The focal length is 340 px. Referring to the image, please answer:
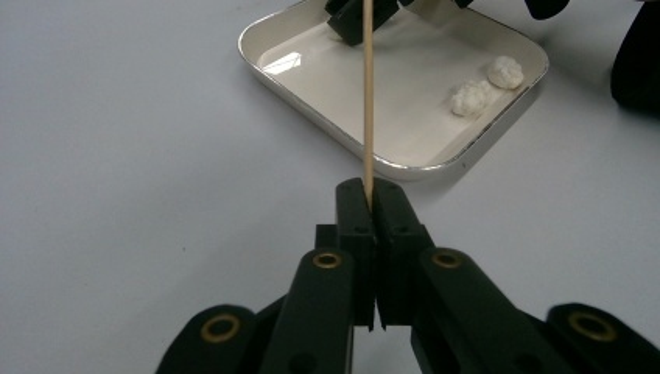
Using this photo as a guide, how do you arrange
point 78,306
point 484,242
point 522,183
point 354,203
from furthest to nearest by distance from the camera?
1. point 522,183
2. point 484,242
3. point 78,306
4. point 354,203

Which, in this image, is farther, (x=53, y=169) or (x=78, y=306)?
(x=53, y=169)

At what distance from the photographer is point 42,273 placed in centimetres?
13.7

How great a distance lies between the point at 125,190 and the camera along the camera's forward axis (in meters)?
0.161

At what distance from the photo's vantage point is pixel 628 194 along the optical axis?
17.4cm

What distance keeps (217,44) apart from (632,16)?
1.083ft

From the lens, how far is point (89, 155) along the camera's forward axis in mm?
172

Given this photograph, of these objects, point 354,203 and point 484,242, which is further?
point 484,242

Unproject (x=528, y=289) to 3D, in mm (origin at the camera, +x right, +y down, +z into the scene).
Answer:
(84, 43, 143)

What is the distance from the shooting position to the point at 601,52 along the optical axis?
0.245 meters

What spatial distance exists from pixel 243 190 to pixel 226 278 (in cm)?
4.3

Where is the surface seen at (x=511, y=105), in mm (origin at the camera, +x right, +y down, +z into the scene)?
(96, -44, 179)

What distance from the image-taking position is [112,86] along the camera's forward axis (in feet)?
0.662

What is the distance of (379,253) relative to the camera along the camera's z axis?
0.080 meters

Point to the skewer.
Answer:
(368, 94)

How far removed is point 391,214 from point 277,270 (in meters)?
0.077

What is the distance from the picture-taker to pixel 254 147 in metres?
0.180

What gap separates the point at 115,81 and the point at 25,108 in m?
0.048
